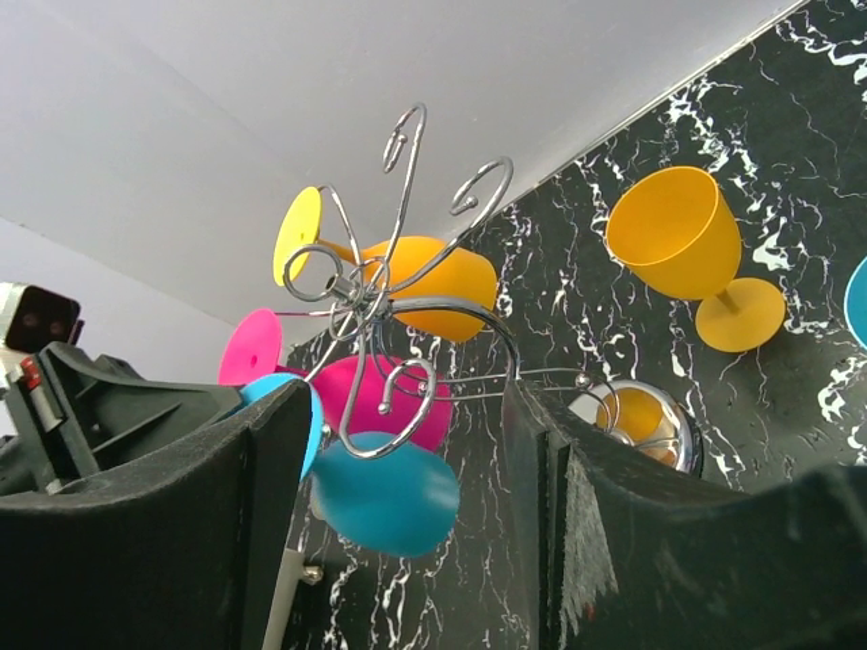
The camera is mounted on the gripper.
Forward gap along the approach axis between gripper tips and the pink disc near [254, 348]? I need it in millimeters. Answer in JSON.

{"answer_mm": 141}

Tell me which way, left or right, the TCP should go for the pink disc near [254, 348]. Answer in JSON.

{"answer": "left"}

